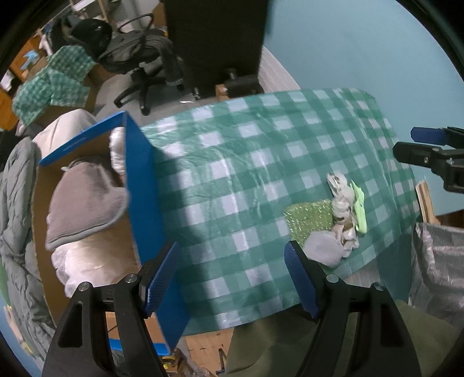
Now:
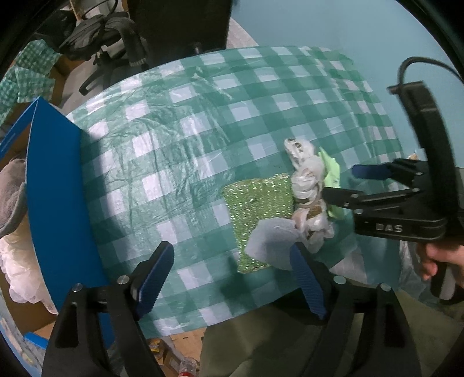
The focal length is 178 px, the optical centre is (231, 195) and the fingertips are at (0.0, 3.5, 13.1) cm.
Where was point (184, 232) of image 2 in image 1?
[254, 240]
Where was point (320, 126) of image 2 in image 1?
[350, 162]
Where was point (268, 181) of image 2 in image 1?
[315, 204]
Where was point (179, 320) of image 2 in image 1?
[239, 313]
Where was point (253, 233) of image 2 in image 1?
[307, 240]
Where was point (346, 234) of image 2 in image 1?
[367, 246]
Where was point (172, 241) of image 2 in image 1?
[244, 247]
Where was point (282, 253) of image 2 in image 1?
[328, 253]
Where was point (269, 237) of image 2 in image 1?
[320, 242]
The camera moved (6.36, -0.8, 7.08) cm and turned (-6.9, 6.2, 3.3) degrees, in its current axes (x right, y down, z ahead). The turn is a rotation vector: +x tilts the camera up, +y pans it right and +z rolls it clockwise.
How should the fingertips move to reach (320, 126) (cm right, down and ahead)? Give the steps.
In image 1: (350, 162)
Lens distortion: too large to triangulate
Estimated depth ≈ 23.7 cm
Right of the camera ≈ 13.9 cm
Down from the camera ≈ -10.7 cm
From the fingertips = (right, down, depth) - fingertips = (13.9, -10.7, 23.7) - (0.0, 3.5, 13.1) = (13.9, -14.2, 10.6) cm
Between the fingers? no
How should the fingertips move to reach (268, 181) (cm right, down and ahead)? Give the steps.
In image 1: (315, 204)
Lens distortion: too large to triangulate
Estimated depth ≈ 20.9 cm
Right of the camera = (x - centre x) · depth / focal length = (268 - 231) · 20.9 / 178 = 4.3 cm
Down from the camera = (y - centre y) · depth / focal length = (181 - 195) · 20.9 / 178 = -1.6 cm
From the fingertips = (right, down, depth) - fingertips = (4.3, -1.6, 20.9) - (0.0, 3.5, 13.1) = (4.3, -5.1, 7.8) cm
Between the fingers? no
